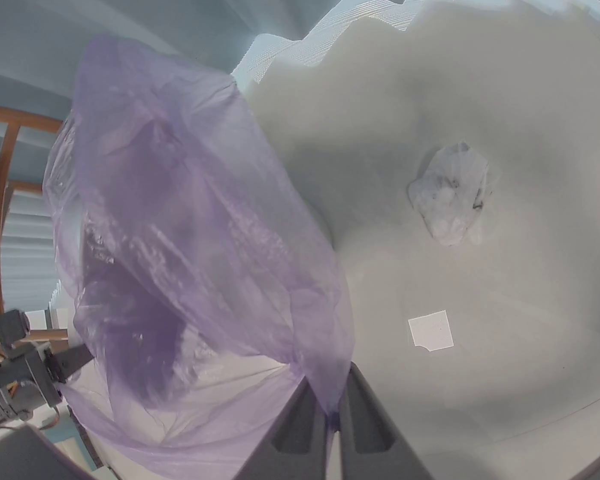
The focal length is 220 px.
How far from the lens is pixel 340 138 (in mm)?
328

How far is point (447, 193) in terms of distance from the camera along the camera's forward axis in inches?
8.02

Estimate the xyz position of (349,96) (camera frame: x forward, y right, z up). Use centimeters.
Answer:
(32.8, 7.5, 24.0)

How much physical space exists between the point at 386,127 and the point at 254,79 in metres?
0.33

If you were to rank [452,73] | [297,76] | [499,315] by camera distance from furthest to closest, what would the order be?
1. [297,76]
2. [452,73]
3. [499,315]

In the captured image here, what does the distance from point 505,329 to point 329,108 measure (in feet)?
1.40

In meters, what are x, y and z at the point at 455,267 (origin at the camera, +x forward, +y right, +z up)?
(0.239, 0.197, -0.034)

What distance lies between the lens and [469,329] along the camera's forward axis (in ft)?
0.73

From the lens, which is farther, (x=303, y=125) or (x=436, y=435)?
(x=303, y=125)

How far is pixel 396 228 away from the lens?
279 mm

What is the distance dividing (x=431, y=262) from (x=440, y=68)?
0.31 metres

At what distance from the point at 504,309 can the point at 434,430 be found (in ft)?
0.68

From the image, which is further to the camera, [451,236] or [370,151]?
[370,151]

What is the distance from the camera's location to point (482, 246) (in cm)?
22.5

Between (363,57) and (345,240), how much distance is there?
0.33 m

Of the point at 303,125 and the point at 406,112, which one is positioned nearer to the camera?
the point at 406,112

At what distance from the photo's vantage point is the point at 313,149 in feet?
1.14

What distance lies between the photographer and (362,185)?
1.005ft

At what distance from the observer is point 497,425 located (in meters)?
0.17

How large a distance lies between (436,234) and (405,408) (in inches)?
9.98

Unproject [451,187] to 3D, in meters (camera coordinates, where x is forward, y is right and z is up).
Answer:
(0.197, 0.157, 0.058)

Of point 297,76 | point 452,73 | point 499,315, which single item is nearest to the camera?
point 499,315

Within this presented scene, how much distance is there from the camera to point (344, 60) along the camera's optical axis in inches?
13.37
